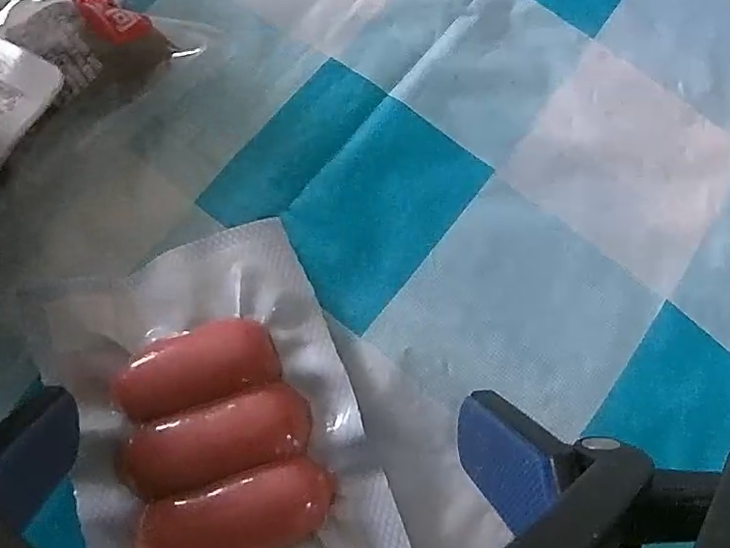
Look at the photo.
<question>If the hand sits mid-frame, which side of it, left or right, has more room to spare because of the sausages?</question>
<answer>right</answer>
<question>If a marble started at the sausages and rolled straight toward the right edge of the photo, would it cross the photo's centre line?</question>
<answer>yes</answer>
